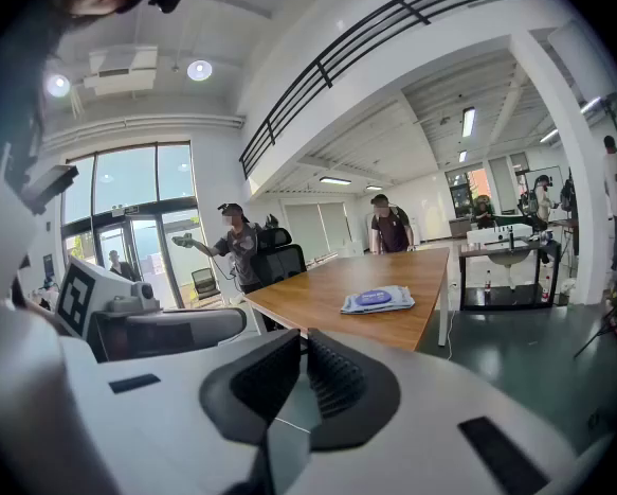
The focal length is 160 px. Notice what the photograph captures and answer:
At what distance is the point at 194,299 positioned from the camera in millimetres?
3227

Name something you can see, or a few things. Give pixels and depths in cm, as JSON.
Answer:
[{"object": "wipes pack", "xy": [377, 299], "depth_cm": 47.7}]

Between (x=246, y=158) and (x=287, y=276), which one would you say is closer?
(x=287, y=276)

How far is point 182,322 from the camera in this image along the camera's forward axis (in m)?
0.100

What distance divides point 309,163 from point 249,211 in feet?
6.949

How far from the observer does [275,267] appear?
4.519 ft

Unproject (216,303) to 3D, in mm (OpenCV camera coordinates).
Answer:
(-2298, 1406, 3523)

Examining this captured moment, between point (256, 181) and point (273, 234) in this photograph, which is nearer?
point (273, 234)

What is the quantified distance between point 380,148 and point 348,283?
141.58 inches

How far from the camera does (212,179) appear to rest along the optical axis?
352.5cm

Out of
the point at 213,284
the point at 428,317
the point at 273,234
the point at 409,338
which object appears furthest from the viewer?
the point at 213,284

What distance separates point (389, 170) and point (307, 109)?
368.9cm

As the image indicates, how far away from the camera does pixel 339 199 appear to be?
646.9 centimetres

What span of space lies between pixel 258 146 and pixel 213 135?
1720 millimetres

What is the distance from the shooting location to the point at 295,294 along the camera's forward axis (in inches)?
32.45

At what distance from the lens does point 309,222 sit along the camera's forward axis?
5481mm

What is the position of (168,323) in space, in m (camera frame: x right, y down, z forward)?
(-0.110, 0.060, 0.093)

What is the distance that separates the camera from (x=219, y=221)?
11.777ft
